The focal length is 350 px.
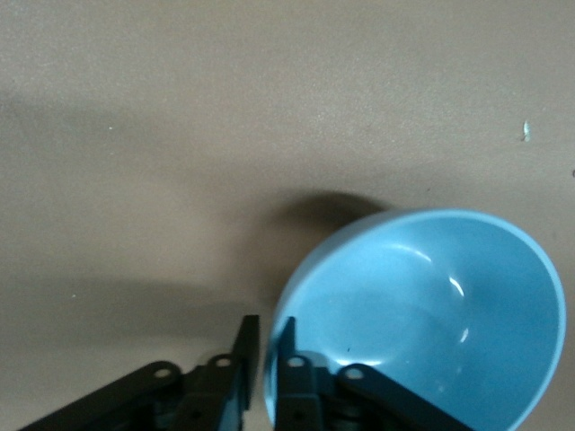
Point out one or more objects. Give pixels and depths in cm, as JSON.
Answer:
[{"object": "blue bowl", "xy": [430, 314], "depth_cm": 18.0}]

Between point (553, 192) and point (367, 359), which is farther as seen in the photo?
point (553, 192)

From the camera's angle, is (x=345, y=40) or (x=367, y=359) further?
(x=367, y=359)

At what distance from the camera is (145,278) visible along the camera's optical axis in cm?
16.2

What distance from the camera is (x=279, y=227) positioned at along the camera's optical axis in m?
0.170

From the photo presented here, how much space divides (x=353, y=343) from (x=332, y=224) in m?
0.063

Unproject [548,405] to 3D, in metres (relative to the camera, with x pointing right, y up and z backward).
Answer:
(0.182, -0.131, -0.244)

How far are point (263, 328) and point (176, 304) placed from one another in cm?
4.6

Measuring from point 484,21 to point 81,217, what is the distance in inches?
8.22

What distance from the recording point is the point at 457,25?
0.165 m

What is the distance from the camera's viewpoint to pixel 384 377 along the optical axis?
0.358 ft

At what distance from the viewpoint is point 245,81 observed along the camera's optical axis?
0.150m

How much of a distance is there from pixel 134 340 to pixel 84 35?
13.5cm

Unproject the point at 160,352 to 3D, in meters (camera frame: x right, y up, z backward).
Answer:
(-0.065, -0.066, -0.173)

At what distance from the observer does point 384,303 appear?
178mm

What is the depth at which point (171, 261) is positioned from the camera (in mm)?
163

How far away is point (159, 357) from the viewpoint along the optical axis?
0.173m

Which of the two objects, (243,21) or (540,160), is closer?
(243,21)
